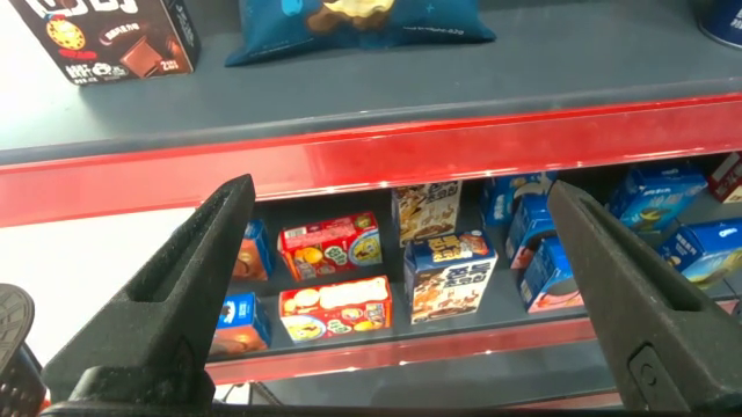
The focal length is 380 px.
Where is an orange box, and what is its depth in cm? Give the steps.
Location: (341, 308)
Edge pixels: (281, 318), (391, 301)
Size in pixels = √((391 − 281)² + (318 − 301)²) = 111 px
Physical size ≈ 15.4 cm
Distance = focal length × physical size ÷ size in pixels = 380 × 15.4 ÷ 111 = 52.7 cm
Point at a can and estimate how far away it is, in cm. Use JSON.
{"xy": [722, 21], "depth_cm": 28.4}
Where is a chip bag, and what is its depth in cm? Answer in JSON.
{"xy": [292, 28], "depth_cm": 25.9}
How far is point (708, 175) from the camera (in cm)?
72.7
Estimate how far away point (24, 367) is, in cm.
25.2
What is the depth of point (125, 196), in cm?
25.6
